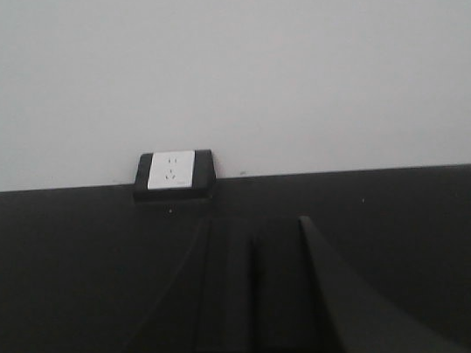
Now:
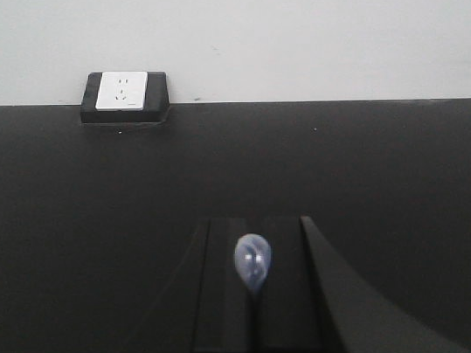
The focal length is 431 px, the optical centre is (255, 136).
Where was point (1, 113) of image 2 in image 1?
[61, 195]
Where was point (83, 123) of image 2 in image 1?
[135, 203]
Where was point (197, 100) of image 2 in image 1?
[242, 174]
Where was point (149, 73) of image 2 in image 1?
[197, 152]
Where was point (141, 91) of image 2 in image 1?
[189, 169]
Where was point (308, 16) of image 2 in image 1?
[347, 89]
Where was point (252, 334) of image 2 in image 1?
on the gripper
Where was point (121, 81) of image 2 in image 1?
[170, 161]
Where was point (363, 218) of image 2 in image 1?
[422, 301]
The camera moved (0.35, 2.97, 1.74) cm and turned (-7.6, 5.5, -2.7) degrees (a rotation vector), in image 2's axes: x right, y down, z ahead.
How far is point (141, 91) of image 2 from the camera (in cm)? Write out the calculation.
Same point in image 1: (189, 169)
Lens distortion: small
Corrected for the turn = (189, 169) rotated by (7.6, -5.5, 2.7) degrees = (146, 108)
Parallax in y = 108 − 91 = 17 px
Pixels from centre = 108 − 136 = -28 px
Depth = (focal length × move down − pixels from centre × move ahead) / parallax = (431 × 2.97 − (-28) × 1.74) / 17 = (1280.07 − (-48.72)) / 17 = 1328.79 / 17 = 78.2 cm
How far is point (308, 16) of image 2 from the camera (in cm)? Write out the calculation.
Same point in image 1: (347, 89)
Lens distortion: small
Corrected for the turn = (347, 89) rotated by (7.6, -5.5, 2.7) degrees = (310, 35)
Parallax in y = 35 − 16 = 19 px
Pixels from centre = 35 − 136 = -101 px
Depth = (focal length × move down − pixels from centre × move ahead) / parallax = (431 × 2.97 − (-101) × 1.74) / 19 = (1280.07 − (-175.74)) / 19 = 1455.81 / 19 = 76.6 cm
